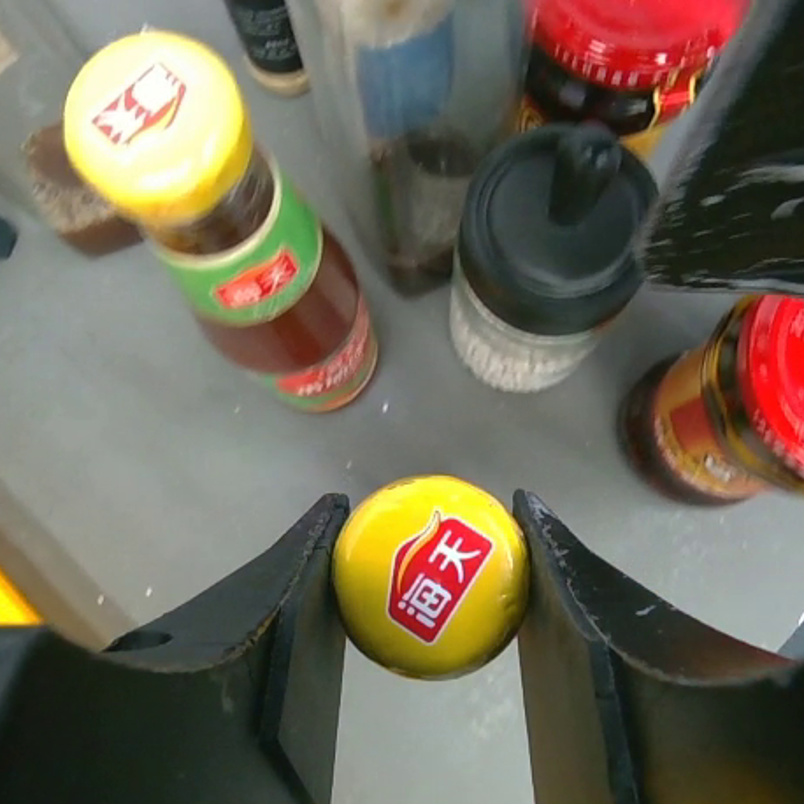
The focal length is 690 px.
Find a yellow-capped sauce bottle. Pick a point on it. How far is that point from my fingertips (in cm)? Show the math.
Where the fingertips would meet: pixel (432, 510), depth: about 14.9 cm
Yellow-capped sauce bottle: pixel (157, 114), depth: about 12.3 cm
Ahead = object depth - fingertip depth = 12.3 - 14.9 = -2.6 cm
Right of the fingertips: about -5.0 cm
Down from the fingertips: about -7.5 cm
Straight-line distance = sqrt(ahead^2 + right^2 + down^2) = sqrt((-2.6)^2 + (-5.0)^2 + (-7.5)^2) = 9.4 cm
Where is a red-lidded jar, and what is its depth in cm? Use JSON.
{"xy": [624, 65], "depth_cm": 18.7}
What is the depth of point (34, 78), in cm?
22.1
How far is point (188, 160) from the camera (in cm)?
12.3
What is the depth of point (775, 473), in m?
0.18
